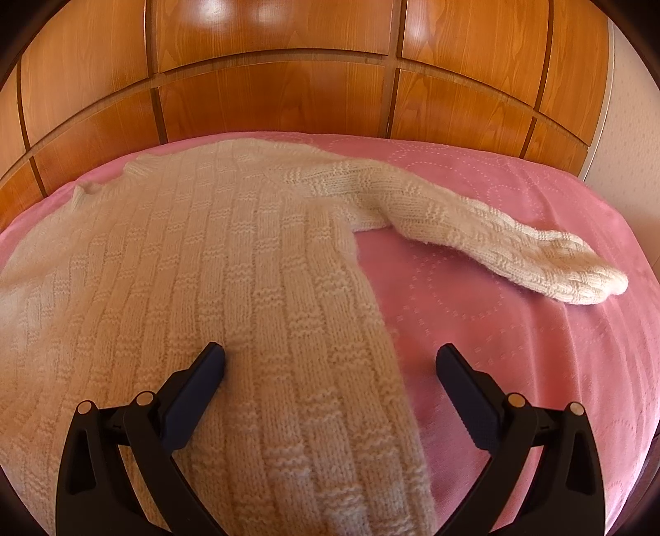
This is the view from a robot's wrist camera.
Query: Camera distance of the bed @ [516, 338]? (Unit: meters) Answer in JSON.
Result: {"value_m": 0.113}
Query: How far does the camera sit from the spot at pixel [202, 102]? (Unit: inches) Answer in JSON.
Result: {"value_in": 11.5}
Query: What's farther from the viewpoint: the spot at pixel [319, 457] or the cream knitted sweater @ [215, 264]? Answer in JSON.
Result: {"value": "cream knitted sweater @ [215, 264]"}
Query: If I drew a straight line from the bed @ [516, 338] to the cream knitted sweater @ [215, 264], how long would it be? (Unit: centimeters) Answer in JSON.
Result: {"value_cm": 17.6}
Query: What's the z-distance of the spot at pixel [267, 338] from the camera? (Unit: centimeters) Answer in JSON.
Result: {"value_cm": 10.6}
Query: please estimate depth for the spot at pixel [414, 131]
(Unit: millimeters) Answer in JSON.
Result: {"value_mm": 385}
